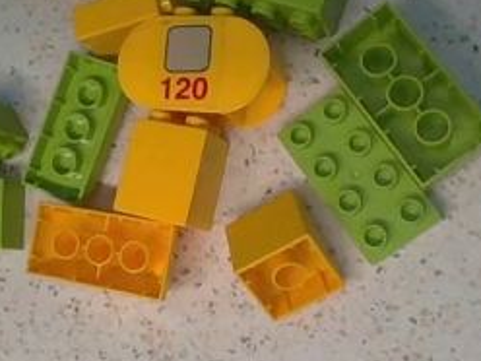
Prompt: Camera distance of the green lego at (334, 140), in m? Tell me briefly.
Response: Depth: 0.294 meters.

Prompt: To grasp the green lego at (334, 140), what opening width is needed, in m? Tell me briefly.
Response: Somewhere near 0.030 meters.

Prompt: Quick question, how long is the small green brick at (88, 107), in m? Tell me briefly.
Response: close to 0.065 meters

